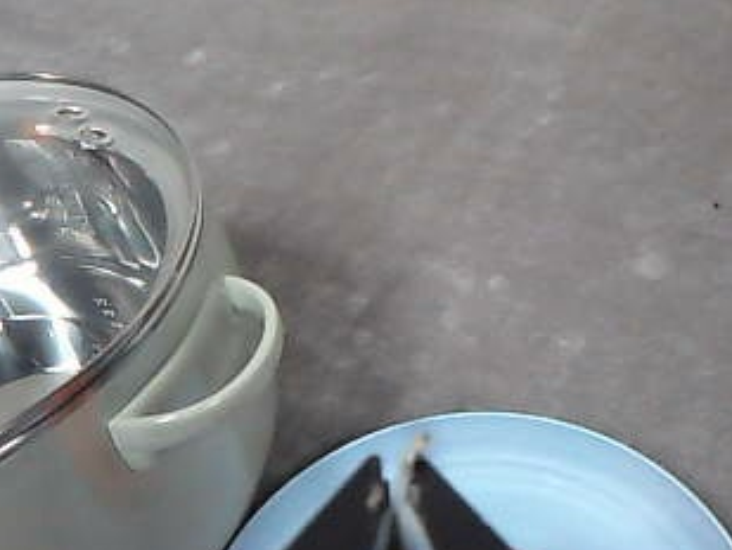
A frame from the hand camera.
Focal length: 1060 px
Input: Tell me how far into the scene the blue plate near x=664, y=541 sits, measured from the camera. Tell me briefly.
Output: Looks like 15.7 inches.
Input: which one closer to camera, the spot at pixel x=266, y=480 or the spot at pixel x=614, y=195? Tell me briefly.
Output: Looks like the spot at pixel x=266, y=480.
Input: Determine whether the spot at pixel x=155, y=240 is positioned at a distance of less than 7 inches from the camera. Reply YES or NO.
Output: NO.
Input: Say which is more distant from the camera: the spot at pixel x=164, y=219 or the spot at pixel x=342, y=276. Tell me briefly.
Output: The more distant is the spot at pixel x=342, y=276.
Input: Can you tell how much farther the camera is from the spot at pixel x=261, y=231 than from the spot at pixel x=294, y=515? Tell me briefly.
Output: 6.5 inches.
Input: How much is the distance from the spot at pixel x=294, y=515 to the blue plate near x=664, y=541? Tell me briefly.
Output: approx 5.6 inches
